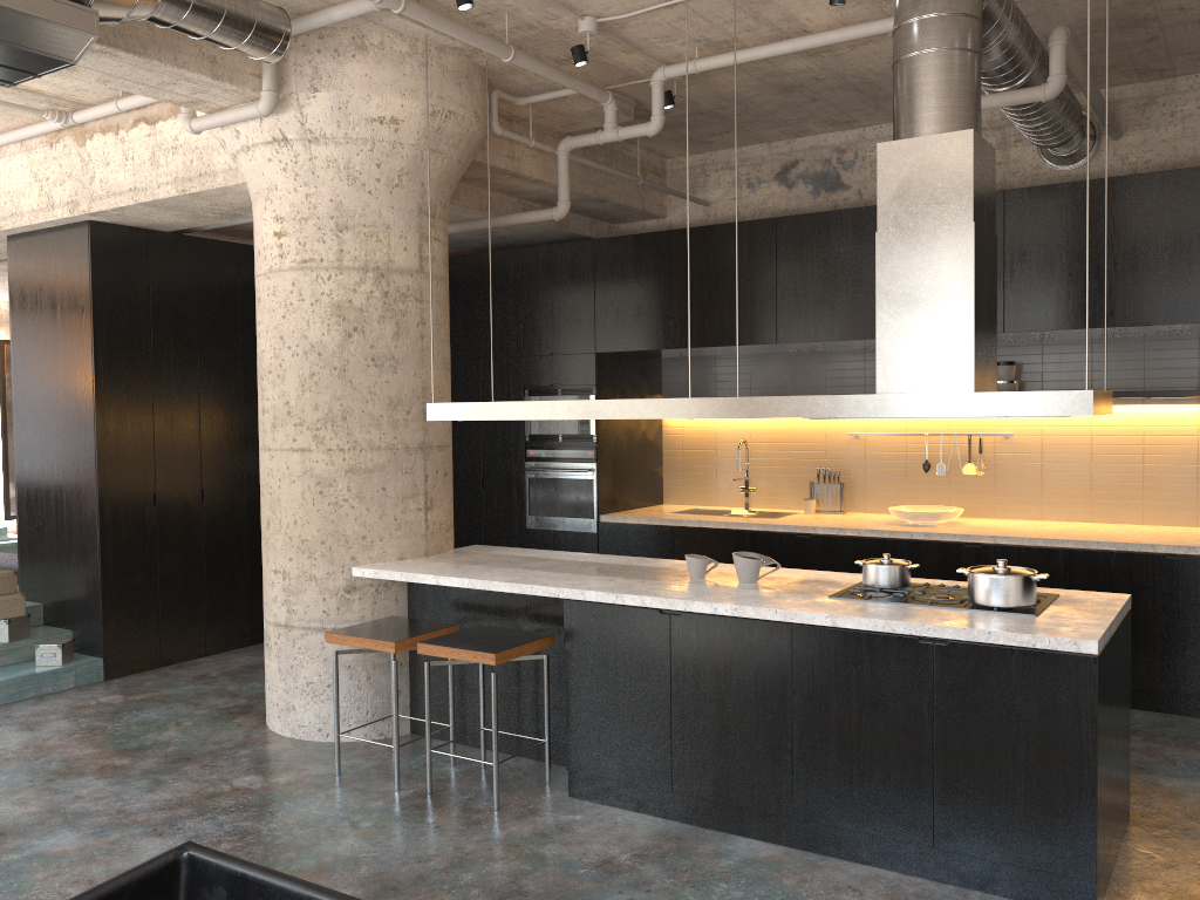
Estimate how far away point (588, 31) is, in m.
5.392
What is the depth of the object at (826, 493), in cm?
776.3
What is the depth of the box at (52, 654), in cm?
673.7
